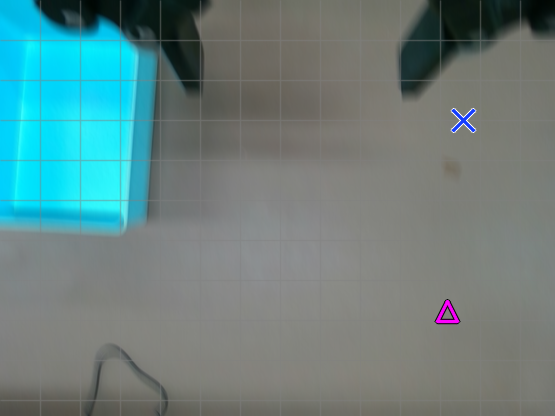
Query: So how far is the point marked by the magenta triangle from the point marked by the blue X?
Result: 33.0 centimetres.
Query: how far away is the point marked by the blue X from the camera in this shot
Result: 57.6 centimetres.
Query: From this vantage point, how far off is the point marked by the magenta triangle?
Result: 56.9 centimetres.
